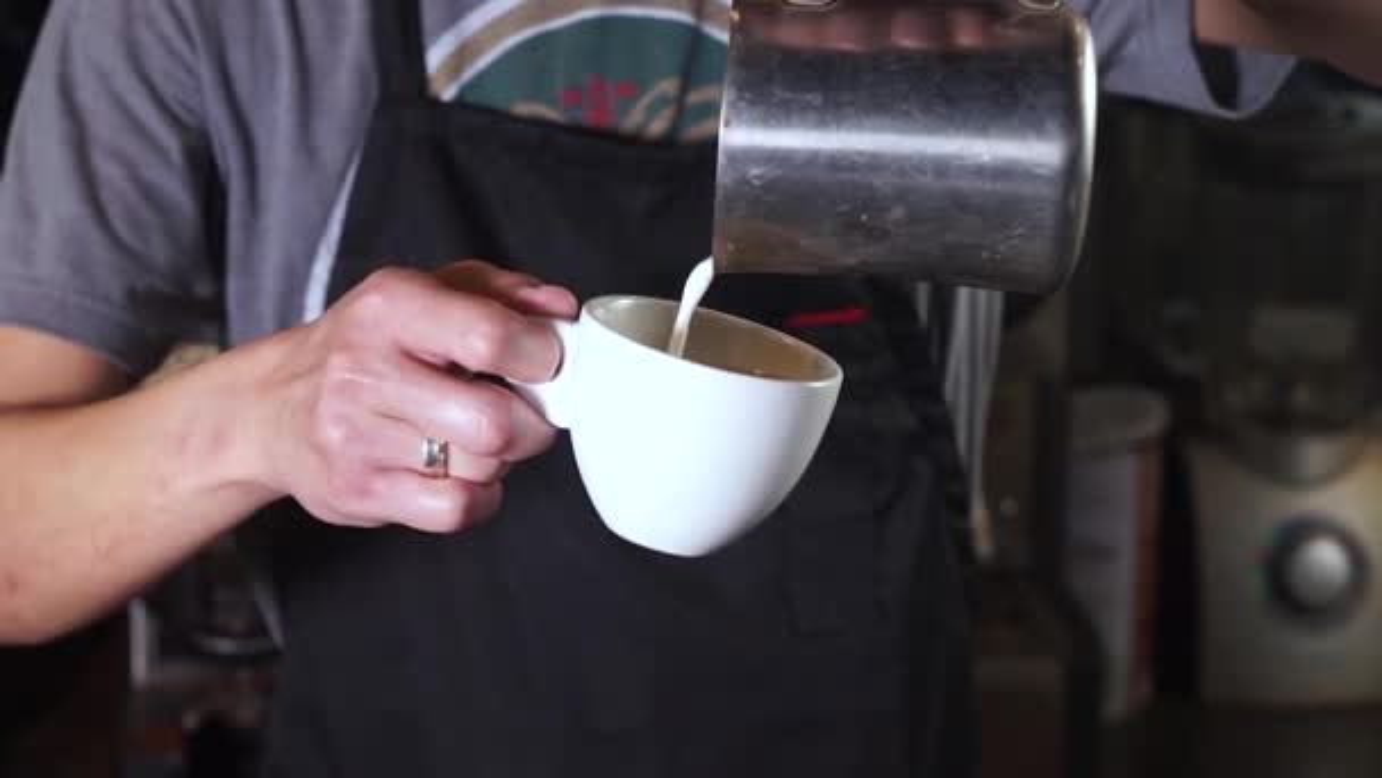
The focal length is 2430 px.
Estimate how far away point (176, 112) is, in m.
1.030
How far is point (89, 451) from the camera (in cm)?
96.8
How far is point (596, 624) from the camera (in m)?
1.053
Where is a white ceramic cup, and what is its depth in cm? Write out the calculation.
Pixel: (685, 419)
Edge pixels: (517, 385), (814, 449)
Size in pixels = √((814 - 517)² + (449 - 385)²) = 304 px
Real size ≈ 10.4 cm
Depth = focal length × real size / size in pixels = 2430 × 10.4 / 304 = 83.1 cm
